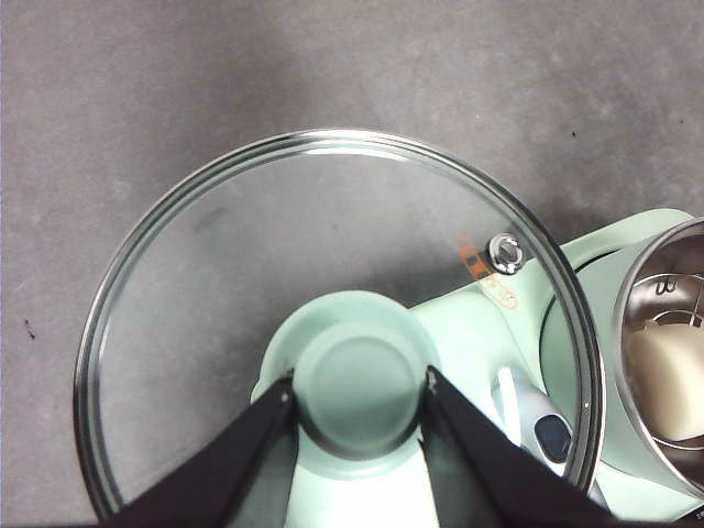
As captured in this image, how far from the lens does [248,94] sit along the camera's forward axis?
0.412m

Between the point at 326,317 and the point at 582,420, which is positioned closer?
the point at 326,317

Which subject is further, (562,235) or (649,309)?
(562,235)

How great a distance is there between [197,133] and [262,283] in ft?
0.436

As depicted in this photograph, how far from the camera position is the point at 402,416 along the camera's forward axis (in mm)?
105

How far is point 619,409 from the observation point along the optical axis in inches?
10.11

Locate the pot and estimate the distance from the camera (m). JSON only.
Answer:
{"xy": [660, 364], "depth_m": 0.280}

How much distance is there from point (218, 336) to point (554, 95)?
0.348 m

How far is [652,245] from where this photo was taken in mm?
259

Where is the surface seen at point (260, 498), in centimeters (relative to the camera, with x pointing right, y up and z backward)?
(-1.7, -4.1, -8.7)

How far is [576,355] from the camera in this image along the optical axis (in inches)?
6.06

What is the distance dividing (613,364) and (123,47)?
0.423m

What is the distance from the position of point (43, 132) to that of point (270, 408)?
391 mm

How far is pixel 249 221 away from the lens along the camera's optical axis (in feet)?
1.276

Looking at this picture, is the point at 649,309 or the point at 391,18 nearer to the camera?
the point at 649,309

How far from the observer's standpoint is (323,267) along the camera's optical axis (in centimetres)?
38.8

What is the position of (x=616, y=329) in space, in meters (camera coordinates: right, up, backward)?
(0.131, -0.033, -0.257)

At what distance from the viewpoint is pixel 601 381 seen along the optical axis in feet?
0.497
